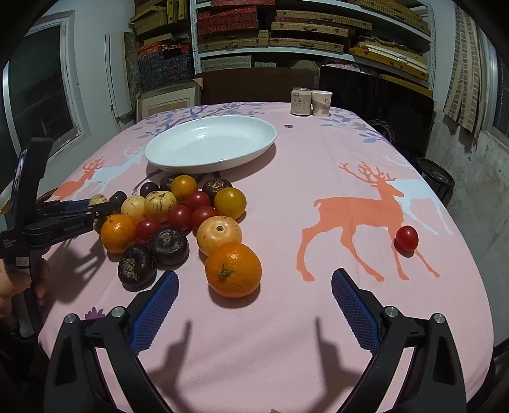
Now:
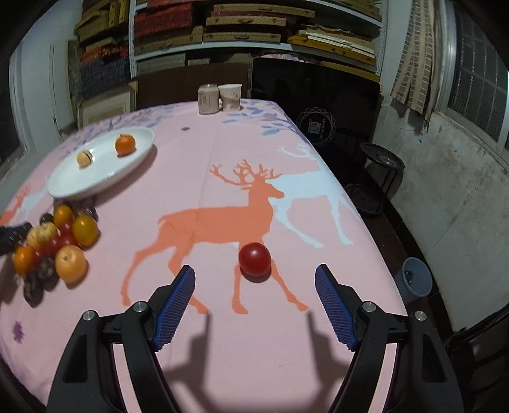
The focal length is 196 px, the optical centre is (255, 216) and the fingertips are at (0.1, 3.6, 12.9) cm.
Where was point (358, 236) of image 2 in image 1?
[456, 230]
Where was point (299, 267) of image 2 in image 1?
[428, 247]
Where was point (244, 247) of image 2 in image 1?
[400, 229]
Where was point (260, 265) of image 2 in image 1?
[414, 242]
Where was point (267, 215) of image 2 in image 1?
[398, 209]
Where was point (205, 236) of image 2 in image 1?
[362, 220]
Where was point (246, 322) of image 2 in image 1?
[410, 286]
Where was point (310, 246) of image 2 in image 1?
[431, 233]
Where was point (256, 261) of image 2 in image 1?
[412, 239]
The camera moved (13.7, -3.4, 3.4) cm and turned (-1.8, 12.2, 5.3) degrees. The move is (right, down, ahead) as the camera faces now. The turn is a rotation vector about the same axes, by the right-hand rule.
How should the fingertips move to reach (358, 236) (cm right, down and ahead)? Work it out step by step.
Same point in image 1: (456, 230)
Lens distortion: too large to triangulate
Depth by eye ≈ 20.2 cm
Right of the camera ≈ 11.8 cm
Down from the camera ≈ 2.3 cm
Offset = (right, down, depth) − fingertips = (11.8, 2.3, 20.2) − (0.1, 3.6, 12.9) = (11.7, -1.3, 7.3) cm
Between the fingers? no
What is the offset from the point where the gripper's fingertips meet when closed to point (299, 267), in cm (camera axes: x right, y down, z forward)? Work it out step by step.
Same point in image 1: (428, 247)
Lens distortion: too large to triangulate
Depth by eye ≈ 18.1 cm
Right of the camera ≈ 4.2 cm
Down from the camera ≈ 4.9 cm
Offset = (right, down, depth) − fingertips = (4.2, 4.9, 18.1) − (0.1, 3.6, 12.9) = (4.1, 1.3, 5.2) cm
Between the fingers? no
